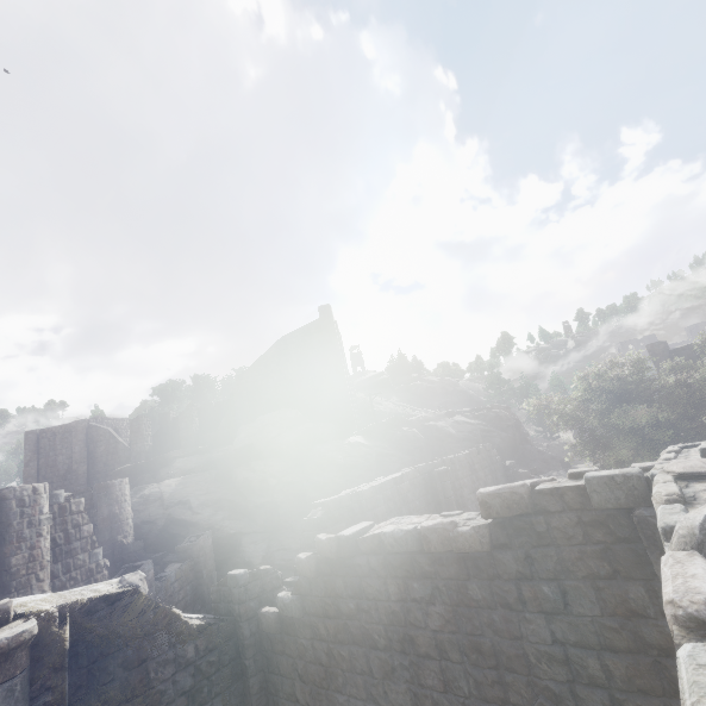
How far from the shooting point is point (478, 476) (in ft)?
68.4

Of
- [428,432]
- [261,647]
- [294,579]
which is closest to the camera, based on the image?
[261,647]

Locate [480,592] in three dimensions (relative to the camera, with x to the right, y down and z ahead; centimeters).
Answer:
(195, 369, 582)

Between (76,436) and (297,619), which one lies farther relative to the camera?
(76,436)

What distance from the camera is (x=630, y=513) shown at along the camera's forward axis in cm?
466

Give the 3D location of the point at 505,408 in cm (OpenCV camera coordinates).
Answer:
(1589, 605, 3951)

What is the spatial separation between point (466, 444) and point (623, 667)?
2813 centimetres

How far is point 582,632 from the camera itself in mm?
4964

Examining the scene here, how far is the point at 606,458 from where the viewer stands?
2190 centimetres

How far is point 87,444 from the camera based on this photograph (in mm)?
35844

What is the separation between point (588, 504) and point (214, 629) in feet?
27.5

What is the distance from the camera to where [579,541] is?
5017 millimetres

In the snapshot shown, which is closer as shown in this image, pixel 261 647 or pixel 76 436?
pixel 261 647

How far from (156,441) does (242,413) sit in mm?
12289

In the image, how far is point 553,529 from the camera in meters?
5.22

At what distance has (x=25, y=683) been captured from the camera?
5.94 metres

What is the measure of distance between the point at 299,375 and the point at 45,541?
2469cm

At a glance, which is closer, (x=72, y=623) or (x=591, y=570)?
(x=591, y=570)

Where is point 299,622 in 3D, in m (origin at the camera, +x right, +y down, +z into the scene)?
(-1.14, 5.79, 8.20)

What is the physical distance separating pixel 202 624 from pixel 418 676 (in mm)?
4956

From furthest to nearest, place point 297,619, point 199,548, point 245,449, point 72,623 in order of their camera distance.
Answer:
point 245,449, point 199,548, point 297,619, point 72,623

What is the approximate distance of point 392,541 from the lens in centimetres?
674

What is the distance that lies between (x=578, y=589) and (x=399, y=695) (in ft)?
12.6
